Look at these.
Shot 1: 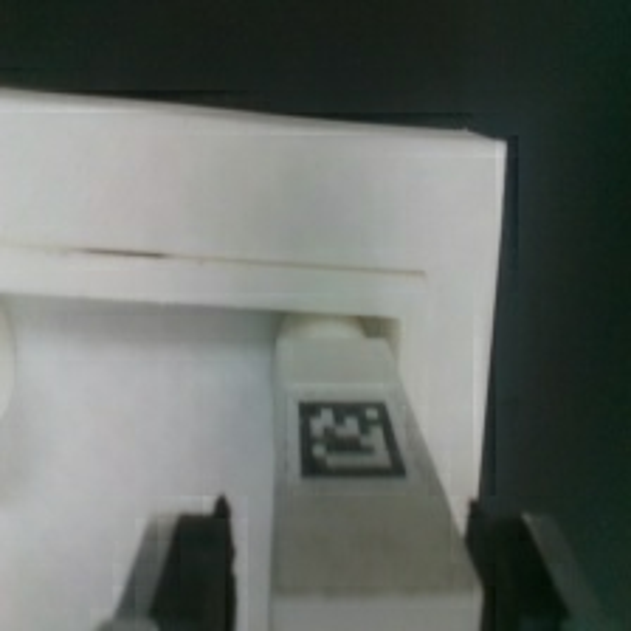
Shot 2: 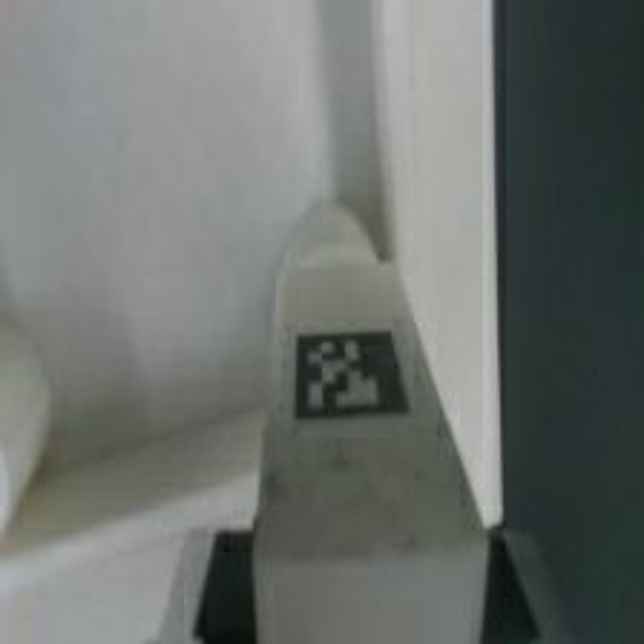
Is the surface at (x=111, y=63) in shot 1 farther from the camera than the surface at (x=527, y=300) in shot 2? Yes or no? No.
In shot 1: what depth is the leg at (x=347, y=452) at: 8.8cm.
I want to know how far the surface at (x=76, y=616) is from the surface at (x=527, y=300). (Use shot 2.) 16.1cm.
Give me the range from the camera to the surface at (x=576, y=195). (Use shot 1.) 15.2cm.
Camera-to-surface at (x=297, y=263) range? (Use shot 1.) 12.0cm.
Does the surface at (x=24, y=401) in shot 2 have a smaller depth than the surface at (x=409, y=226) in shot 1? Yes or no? No.
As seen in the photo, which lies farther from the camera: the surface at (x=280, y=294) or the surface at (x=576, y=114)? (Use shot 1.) The surface at (x=576, y=114).
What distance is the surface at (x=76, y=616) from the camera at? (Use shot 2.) 14.4cm.
